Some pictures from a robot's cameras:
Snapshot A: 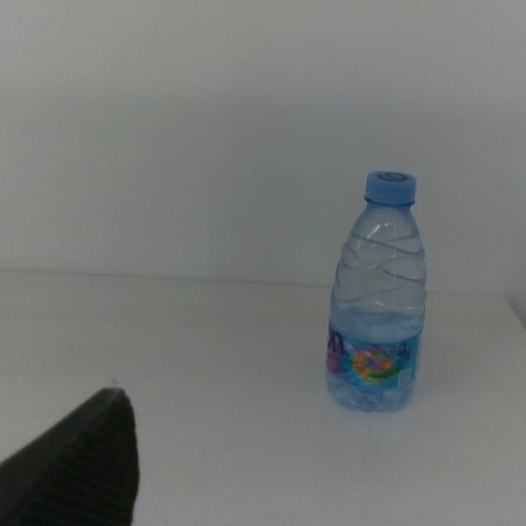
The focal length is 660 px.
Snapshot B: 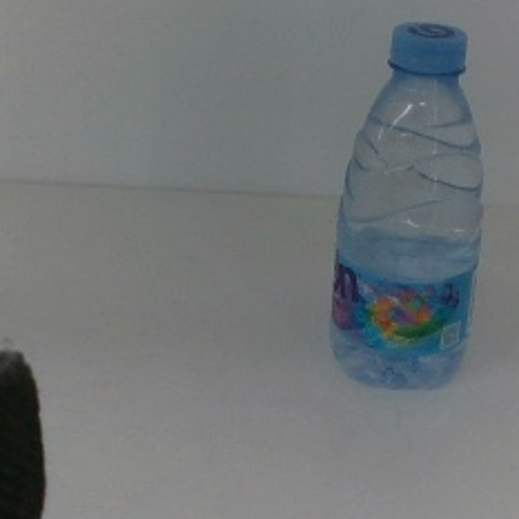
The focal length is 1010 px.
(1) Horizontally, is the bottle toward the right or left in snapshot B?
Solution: Right.
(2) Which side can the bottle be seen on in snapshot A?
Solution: Right.
